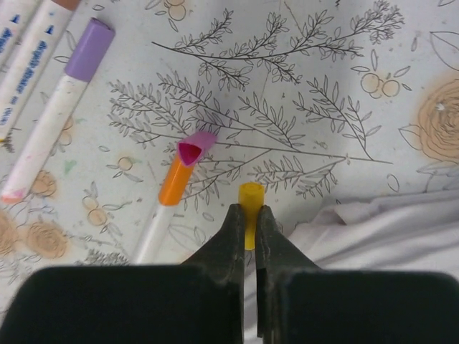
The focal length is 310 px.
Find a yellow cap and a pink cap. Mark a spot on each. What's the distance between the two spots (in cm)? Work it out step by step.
Yellow cap: pixel (252, 189), depth ≈ 13.7 cm
Pink cap: pixel (194, 145), depth ≈ 14.4 cm
Offset in the image plane ≈ 3.3 cm
Depth offset = 14.4 − 13.7 = 0.7 cm
Straight-line distance = √(offset in the image plane² + depth offset²) = √(3.3² + 0.7²) = 3.4 cm
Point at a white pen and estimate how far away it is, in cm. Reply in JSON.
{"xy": [11, 18], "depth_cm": 15.8}
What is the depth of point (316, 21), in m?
0.15
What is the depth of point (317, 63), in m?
0.15
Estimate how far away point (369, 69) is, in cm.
15.2
